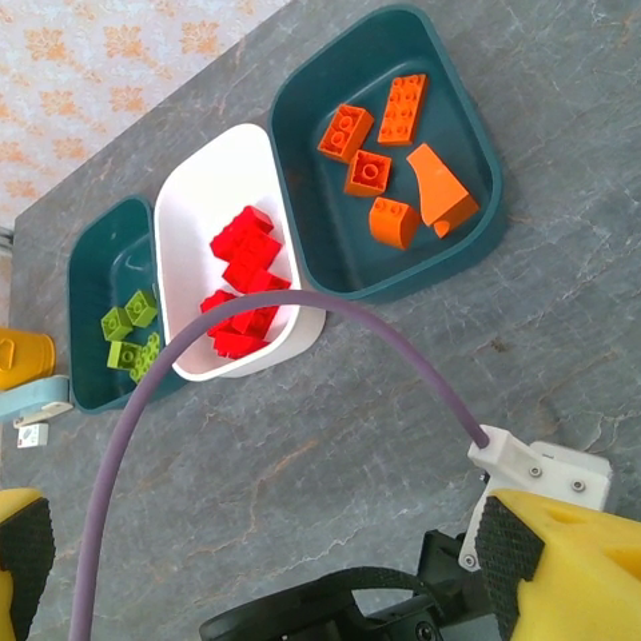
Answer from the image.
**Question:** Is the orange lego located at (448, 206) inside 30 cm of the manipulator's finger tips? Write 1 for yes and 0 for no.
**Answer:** 0

